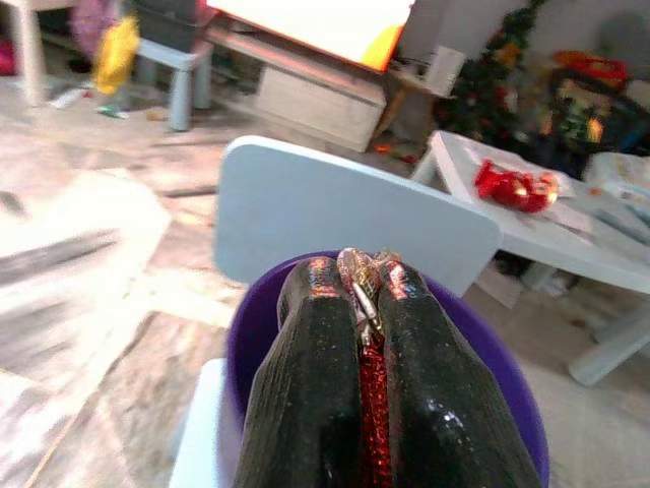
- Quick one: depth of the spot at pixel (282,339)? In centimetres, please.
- Close to 6.6 cm.
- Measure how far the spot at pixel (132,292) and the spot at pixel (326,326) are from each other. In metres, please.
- I get 1.068 m.
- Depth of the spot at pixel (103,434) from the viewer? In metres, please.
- 0.774 m from the camera.
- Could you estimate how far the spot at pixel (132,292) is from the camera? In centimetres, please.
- It's roughly 101.3 cm from the lens.
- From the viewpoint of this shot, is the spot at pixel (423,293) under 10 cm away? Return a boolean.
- true
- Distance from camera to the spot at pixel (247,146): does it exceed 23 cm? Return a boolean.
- true
